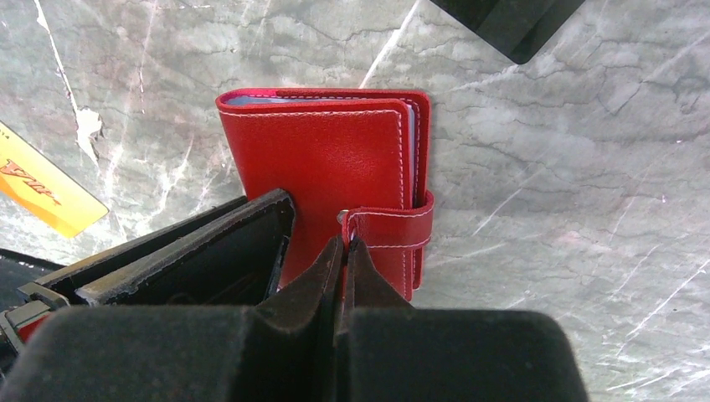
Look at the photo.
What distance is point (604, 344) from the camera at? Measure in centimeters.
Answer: It's about 19.7 cm away.
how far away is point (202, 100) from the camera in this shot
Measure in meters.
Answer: 0.149 m, roughly.
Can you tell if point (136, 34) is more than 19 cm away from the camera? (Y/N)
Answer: N.
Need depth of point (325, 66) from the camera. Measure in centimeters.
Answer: About 13.1 cm.
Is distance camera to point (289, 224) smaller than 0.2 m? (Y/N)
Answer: Y.
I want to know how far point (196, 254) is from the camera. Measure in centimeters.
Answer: 11.4 cm, roughly.
